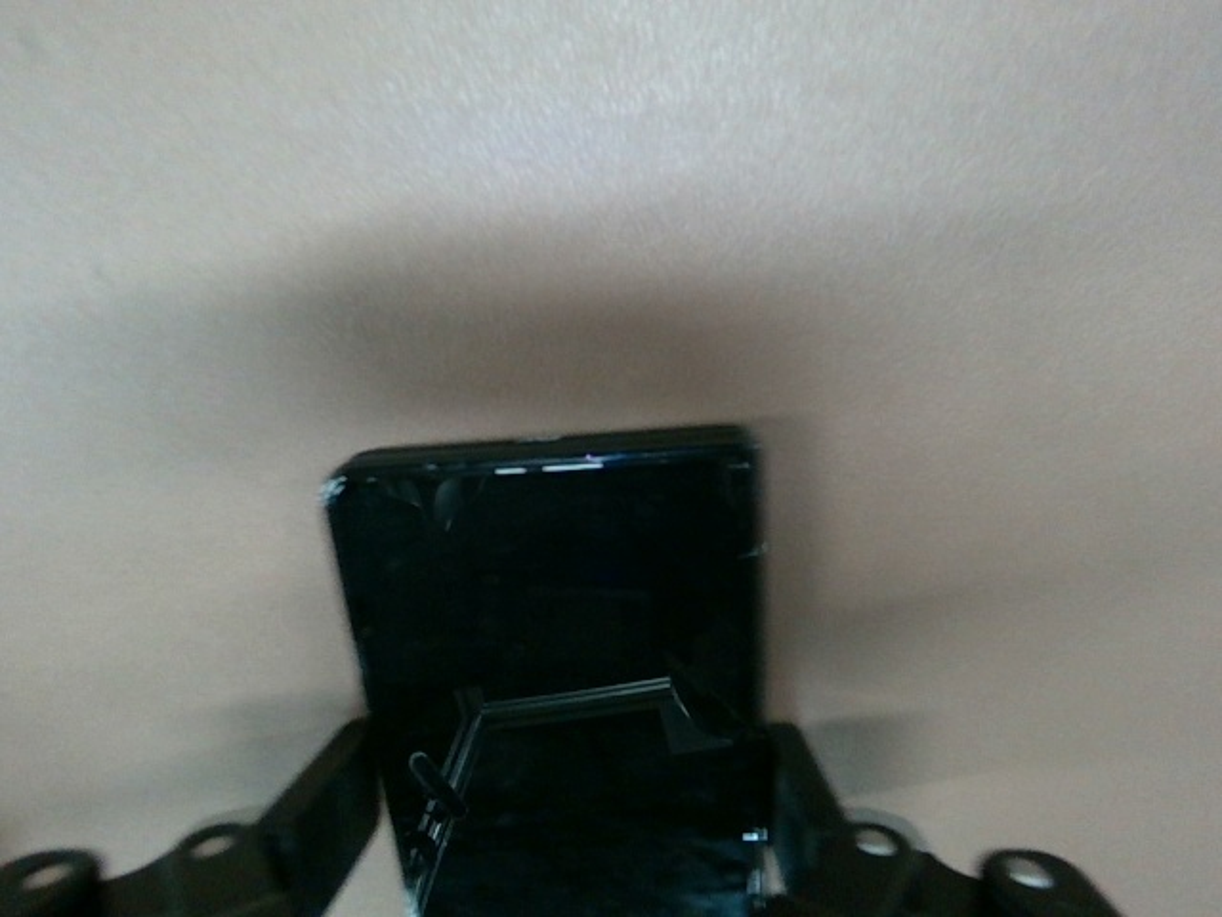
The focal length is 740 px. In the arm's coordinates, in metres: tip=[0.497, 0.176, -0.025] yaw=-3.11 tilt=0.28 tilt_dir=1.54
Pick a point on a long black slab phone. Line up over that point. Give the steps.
Long black slab phone: pixel (554, 595)
Where the gripper would land: (570, 746)
Offset right in the picture ~ 0.002 m
Offset up in the picture ~ 0.053 m
Picture right, in the arm's axes = (cos(yaw), sin(yaw)) = (cos(-3.11), sin(-3.11)) = (-1.000, -0.032)
Picture up, in the arm's axes = (-sin(yaw), cos(yaw)) = (0.032, -1.000)
Move = offset right * picture right + offset up * picture up = 0.002 * (-1.000, -0.032) + 0.053 * (0.032, -1.000) = (0.000, -0.053) m
Goal = tip + move = (0.497, 0.176) + (0.000, -0.053) = (0.497, 0.123) m
Length of the move = sqrt(0.000**2 + (-0.053)**2) = 0.053 m
Lined up before the move (within 0.02 m)? 0.053 >= 0.02, so no
